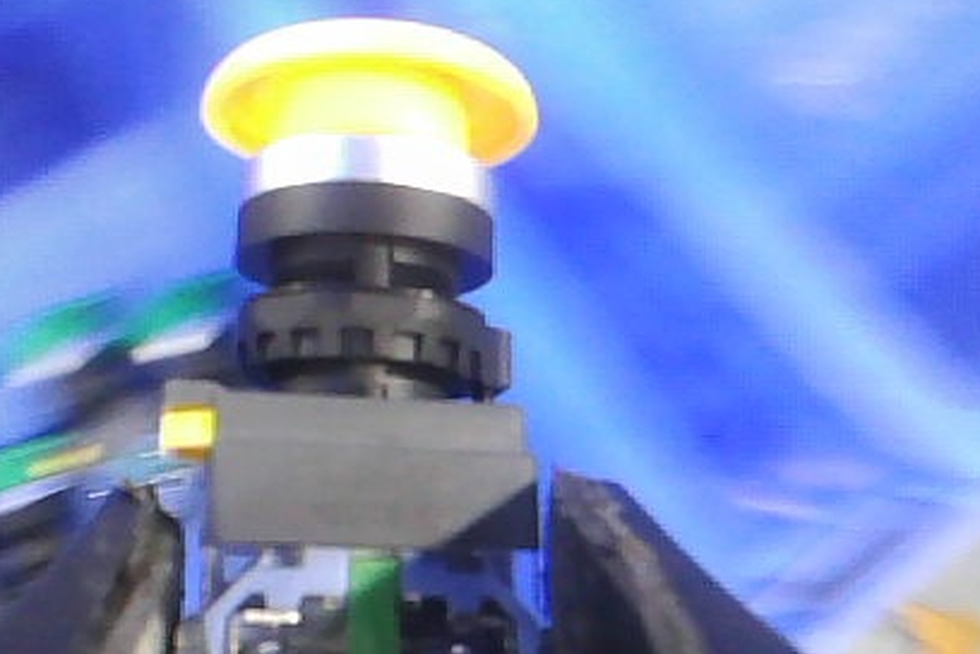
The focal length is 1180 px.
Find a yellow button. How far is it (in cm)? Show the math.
Position in the image: (337, 75)
Edge pixels: (208, 84), (532, 94)
Size in pixels = √((532 - 208)² + (94 - 84)²) = 324 px
Actual size ≈ 3.5 cm
Depth = focal length · actual size / size in pixels = 1180 · 3.5 / 324 = 12.7 cm
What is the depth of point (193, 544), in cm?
10.9
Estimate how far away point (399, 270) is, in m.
0.120
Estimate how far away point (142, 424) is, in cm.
35.6
